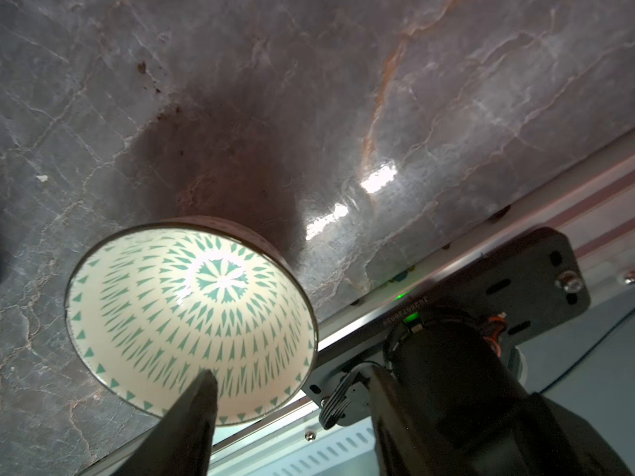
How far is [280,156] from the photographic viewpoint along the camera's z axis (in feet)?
0.49

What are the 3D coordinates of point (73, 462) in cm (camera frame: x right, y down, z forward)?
(-24.5, 21.0, 24.6)

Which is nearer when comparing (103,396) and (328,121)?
(328,121)

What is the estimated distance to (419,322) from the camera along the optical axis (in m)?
0.19

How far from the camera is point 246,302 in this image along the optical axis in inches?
6.92

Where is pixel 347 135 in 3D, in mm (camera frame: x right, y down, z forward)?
(16, -53, 150)

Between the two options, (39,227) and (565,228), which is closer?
(39,227)

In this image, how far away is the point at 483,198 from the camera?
173mm

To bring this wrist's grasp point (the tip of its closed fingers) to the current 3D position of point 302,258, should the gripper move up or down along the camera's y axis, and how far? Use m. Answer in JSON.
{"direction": "up", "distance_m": 0.036}

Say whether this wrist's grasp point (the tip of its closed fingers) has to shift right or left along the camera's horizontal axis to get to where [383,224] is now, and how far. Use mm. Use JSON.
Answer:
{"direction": "right", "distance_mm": 50}

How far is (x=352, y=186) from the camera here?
162mm

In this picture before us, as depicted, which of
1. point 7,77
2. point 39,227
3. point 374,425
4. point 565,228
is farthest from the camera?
point 565,228

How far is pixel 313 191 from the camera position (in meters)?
0.16

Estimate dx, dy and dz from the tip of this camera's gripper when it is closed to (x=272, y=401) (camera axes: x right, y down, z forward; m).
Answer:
(-0.015, 0.034, 0.050)

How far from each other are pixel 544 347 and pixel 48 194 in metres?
0.36

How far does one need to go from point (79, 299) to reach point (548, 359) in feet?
1.03

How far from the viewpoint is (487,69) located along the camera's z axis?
0.14 m

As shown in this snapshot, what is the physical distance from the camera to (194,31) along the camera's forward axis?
0.12 metres

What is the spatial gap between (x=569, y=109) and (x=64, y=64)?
0.871 ft

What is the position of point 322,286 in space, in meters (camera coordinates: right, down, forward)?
(0.003, 0.032, 0.190)

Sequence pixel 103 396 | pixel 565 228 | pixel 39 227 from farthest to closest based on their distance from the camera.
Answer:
pixel 103 396, pixel 565 228, pixel 39 227

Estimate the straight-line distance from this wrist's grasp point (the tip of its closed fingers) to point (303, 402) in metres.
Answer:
0.17

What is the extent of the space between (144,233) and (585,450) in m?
0.18

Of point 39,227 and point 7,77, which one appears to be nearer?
point 7,77

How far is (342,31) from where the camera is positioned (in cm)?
13.1

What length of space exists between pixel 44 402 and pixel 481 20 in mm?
401

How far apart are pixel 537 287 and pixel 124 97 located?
0.879ft
